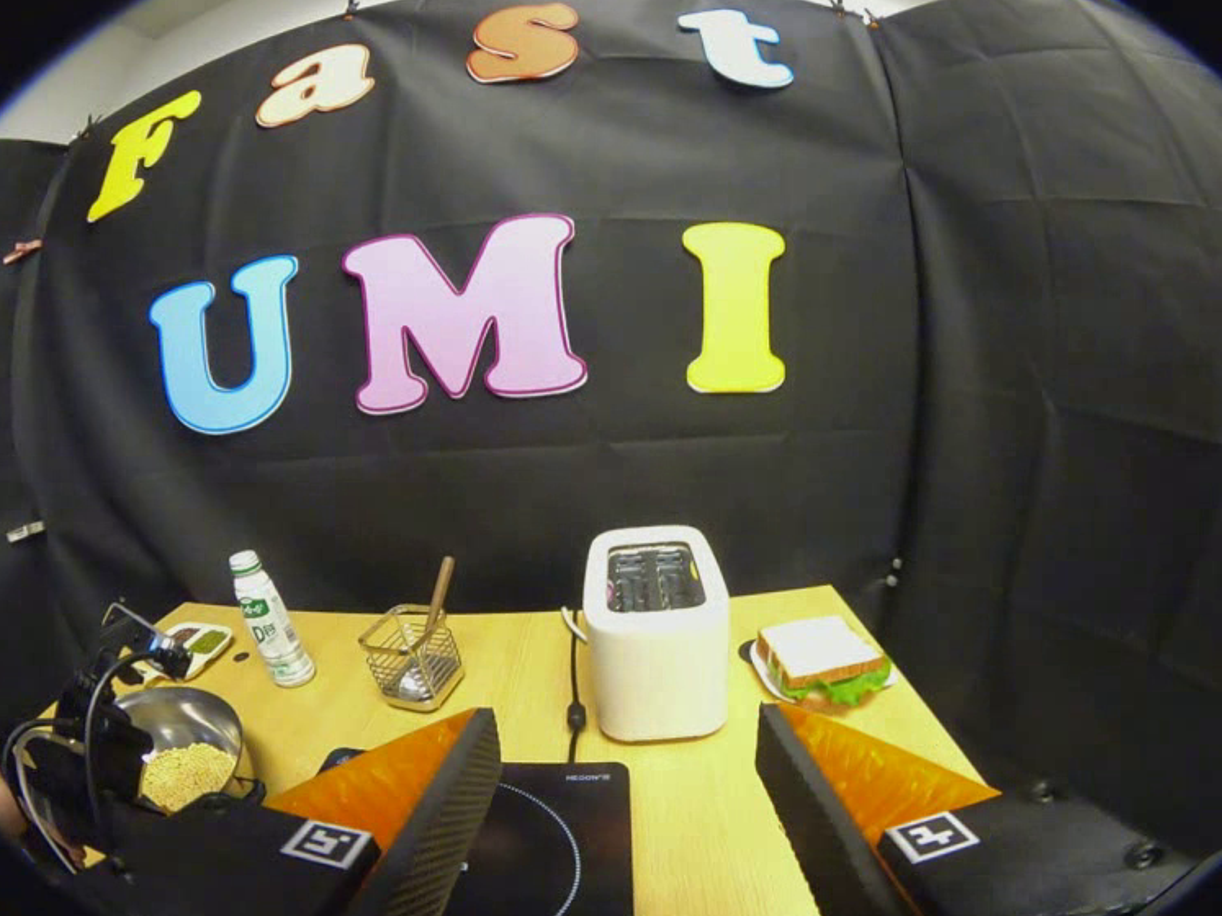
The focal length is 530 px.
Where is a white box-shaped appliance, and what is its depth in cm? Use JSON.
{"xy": [656, 602], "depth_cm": 44.7}
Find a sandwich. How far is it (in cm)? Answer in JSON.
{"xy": [830, 668], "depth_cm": 45.0}
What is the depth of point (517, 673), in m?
0.588
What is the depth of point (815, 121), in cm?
70.7
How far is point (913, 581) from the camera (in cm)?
91.2
